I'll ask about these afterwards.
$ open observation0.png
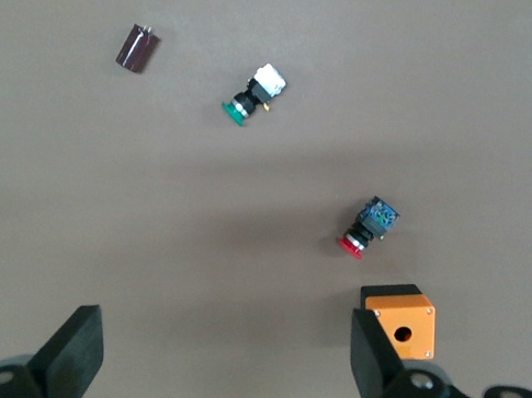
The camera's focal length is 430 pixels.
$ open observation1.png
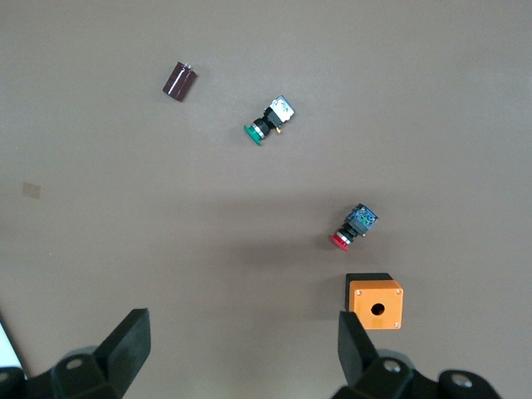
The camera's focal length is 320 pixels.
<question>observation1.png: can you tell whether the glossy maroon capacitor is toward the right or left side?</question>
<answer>left</answer>
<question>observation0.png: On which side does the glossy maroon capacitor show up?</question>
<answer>left</answer>
